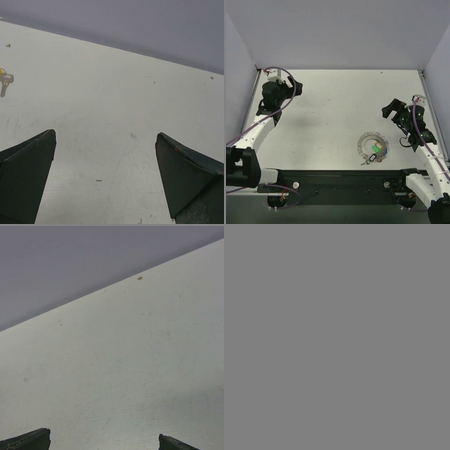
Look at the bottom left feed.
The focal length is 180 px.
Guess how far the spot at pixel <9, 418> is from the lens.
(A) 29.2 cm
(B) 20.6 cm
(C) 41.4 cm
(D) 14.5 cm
C
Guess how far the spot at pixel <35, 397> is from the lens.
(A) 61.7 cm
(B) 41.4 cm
B
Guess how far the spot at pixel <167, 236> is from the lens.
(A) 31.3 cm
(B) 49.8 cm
B
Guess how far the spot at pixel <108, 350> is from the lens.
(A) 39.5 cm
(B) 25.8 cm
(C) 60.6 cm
A
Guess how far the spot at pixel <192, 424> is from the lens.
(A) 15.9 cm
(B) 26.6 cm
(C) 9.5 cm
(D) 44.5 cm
B
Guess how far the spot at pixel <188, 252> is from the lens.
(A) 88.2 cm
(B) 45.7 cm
B
